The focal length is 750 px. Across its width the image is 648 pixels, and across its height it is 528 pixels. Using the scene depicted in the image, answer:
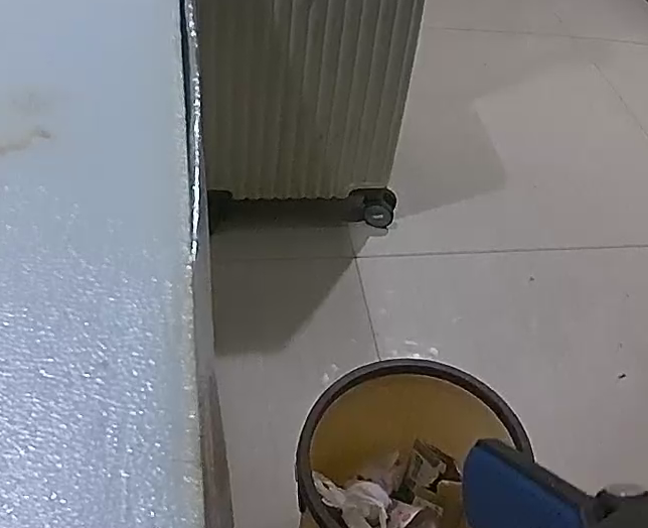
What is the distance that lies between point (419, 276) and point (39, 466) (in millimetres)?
1114

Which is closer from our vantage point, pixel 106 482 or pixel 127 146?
pixel 106 482

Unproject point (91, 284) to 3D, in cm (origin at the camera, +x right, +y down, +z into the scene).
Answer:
(-6.6, 0.6, 20.7)

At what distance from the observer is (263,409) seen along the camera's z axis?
1047 mm

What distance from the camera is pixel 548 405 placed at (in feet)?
3.625

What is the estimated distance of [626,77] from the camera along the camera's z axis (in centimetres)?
182.5

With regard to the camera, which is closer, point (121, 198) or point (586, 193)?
point (121, 198)

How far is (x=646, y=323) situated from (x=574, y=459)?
1.093 ft

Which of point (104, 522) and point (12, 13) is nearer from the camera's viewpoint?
point (104, 522)

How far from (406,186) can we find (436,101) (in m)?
0.311

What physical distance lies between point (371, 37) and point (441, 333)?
0.465m

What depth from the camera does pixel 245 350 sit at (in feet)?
3.651

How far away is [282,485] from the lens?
0.971 meters

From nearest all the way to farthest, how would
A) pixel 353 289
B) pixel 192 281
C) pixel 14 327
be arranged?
pixel 14 327
pixel 192 281
pixel 353 289

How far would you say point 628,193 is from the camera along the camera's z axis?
1.482 m

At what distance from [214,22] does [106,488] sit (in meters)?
0.919

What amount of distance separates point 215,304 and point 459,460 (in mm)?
482

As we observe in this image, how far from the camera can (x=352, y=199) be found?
4.442 ft

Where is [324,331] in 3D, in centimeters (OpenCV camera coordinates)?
(0.1, 10.3, 115.6)

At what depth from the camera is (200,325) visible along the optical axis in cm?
21.4

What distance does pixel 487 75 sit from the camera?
1732 mm

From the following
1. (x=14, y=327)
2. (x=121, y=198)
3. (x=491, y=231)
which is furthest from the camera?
(x=491, y=231)

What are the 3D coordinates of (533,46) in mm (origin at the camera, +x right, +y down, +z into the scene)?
(559, -560, 1857)
